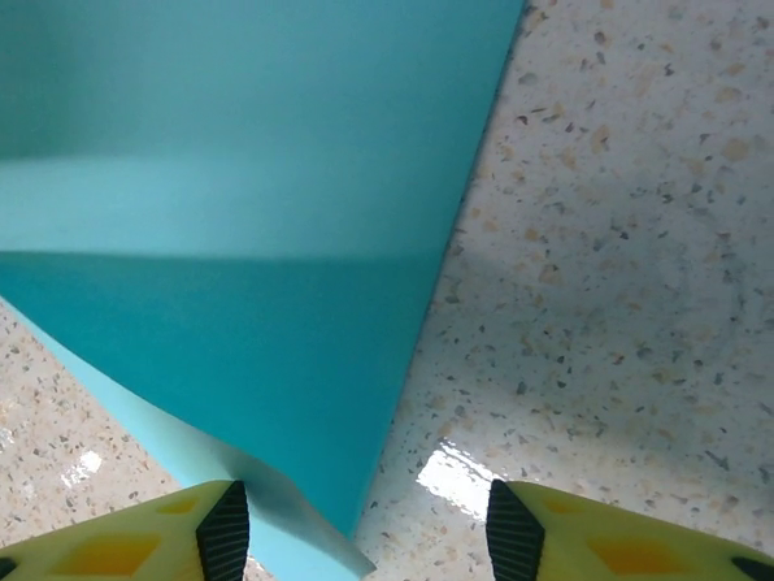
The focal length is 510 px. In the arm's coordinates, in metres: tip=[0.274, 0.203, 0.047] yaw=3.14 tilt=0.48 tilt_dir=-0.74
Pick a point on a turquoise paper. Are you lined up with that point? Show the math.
Turquoise paper: pixel (212, 191)
Spot straight below the gripper: (424, 430)
Offset right in the image ≈ -0.058 m
Offset up in the image ≈ 0.063 m
Image right, in the arm's axes = (cos(yaw), sin(yaw)) = (cos(3.14), sin(3.14)) = (-1.000, 0.002)
Image up, in the arm's axes = (-sin(yaw), cos(yaw)) = (-0.002, -1.000)
Move = offset right × image right + offset up × image up = -0.058 × (-1.000, 0.002) + 0.063 × (-0.002, -1.000) = (0.058, -0.063) m
Goal = tip + move = (0.274, 0.203) + (0.058, -0.063) = (0.332, 0.140) m
Length of the move = √(0.058² + (-0.063)²) = 0.086 m
Lined up (within 0.02 m)? 0.086 ≥ 0.02, so no
